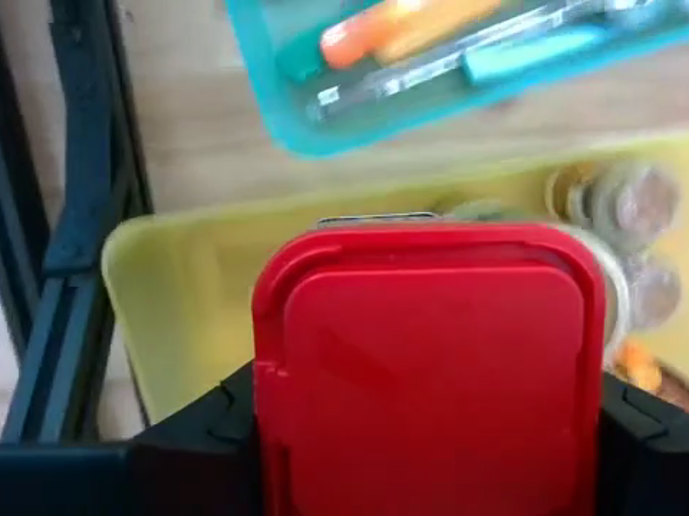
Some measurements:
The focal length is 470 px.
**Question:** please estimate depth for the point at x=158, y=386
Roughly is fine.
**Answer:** That's 217 mm.

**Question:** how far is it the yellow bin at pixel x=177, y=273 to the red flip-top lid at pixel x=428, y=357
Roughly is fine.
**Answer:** Roughly 208 mm in a straight line.

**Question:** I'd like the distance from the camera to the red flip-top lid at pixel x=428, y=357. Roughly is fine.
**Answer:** It's 60 mm away.

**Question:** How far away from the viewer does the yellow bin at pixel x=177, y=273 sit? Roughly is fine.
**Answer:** About 243 mm from the camera.

